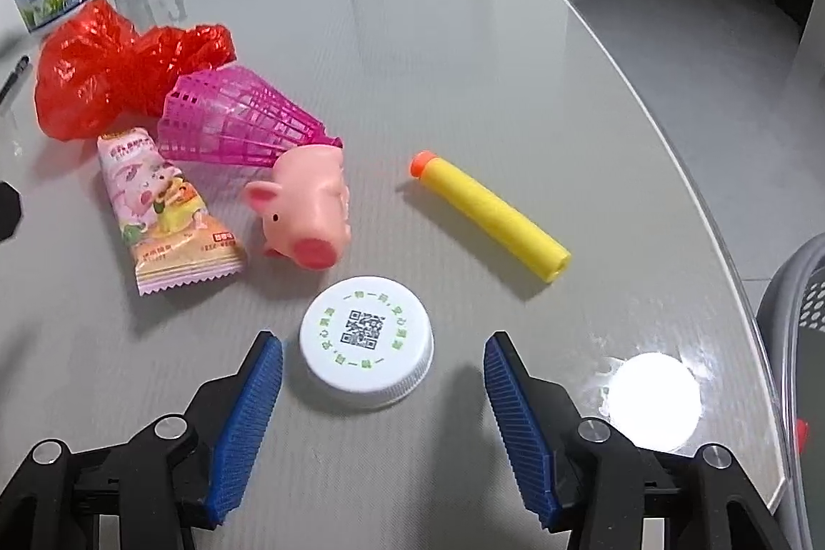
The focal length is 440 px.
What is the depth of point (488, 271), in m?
0.15
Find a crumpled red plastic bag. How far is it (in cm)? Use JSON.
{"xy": [116, 68], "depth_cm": 19.6}
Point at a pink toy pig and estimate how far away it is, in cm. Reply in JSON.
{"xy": [308, 211], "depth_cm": 13.1}
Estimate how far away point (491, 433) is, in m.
0.11
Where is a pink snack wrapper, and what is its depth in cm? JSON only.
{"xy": [168, 216], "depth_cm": 15.0}
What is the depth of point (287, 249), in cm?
13.5
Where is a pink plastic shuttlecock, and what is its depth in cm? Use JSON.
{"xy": [237, 123], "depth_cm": 16.0}
